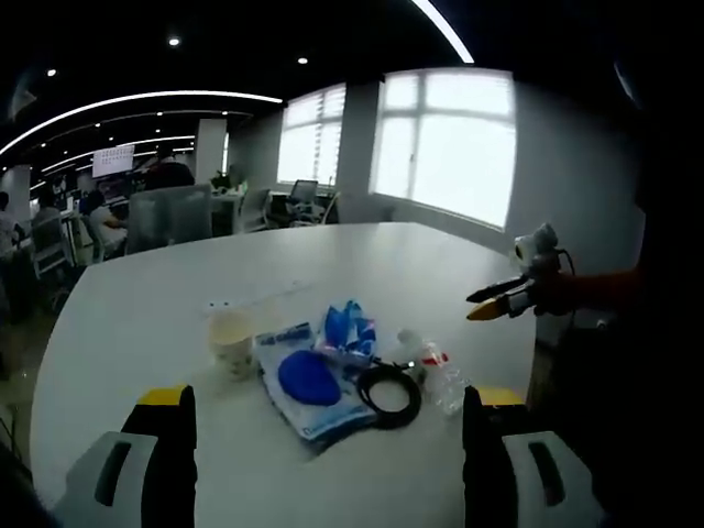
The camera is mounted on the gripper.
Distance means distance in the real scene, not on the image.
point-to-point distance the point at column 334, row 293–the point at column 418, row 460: 41.0 cm.
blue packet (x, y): column 347, row 328
